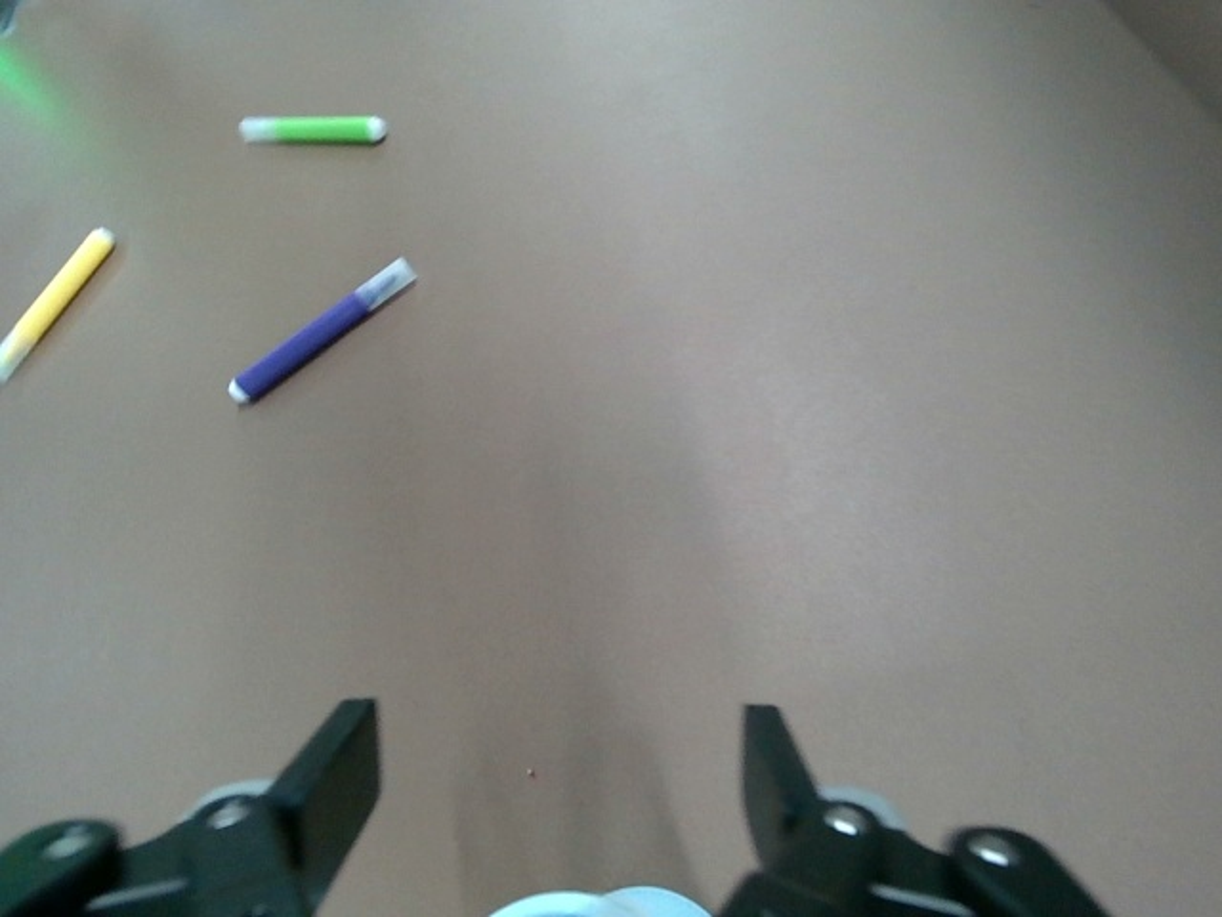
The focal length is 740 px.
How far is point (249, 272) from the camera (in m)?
0.506
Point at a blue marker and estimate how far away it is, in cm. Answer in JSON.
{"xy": [256, 381], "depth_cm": 44.2}
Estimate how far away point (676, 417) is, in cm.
36.9
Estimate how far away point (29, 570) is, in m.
0.435
